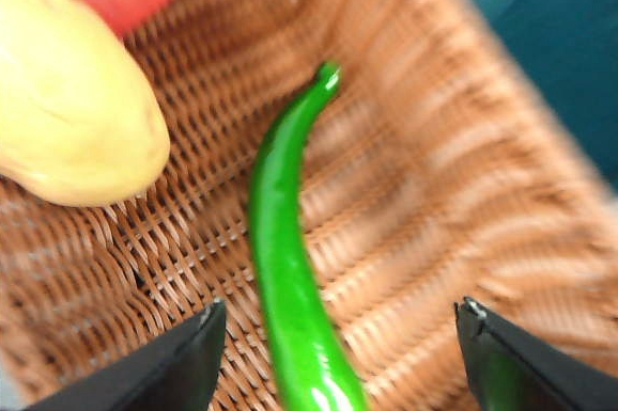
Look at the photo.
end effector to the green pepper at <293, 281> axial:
5 cm.
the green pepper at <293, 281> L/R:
Left.
